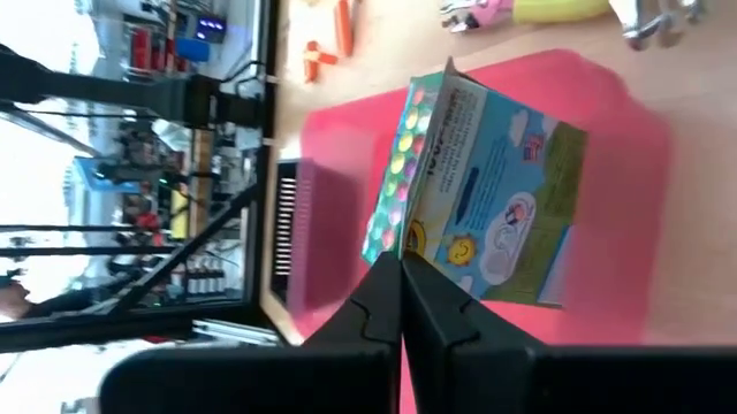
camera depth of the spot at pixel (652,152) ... 15 centimeters
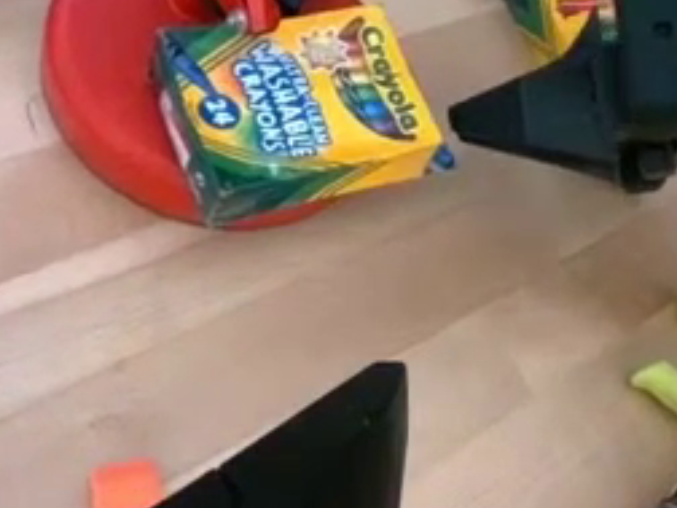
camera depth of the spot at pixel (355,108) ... 36 centimeters
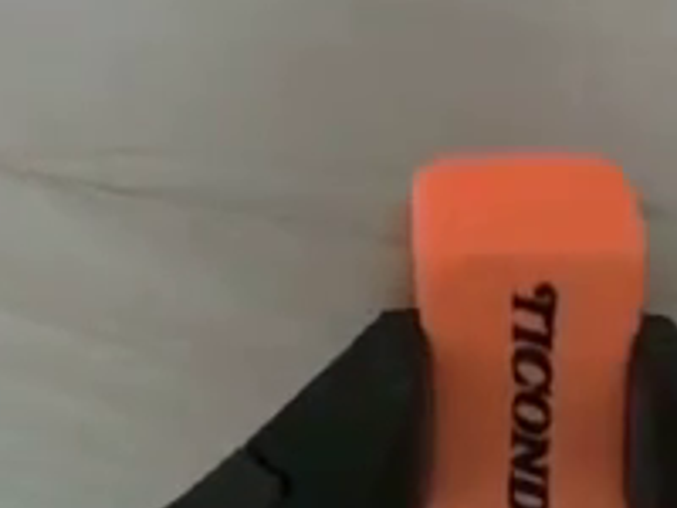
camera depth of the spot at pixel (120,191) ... 11 centimeters
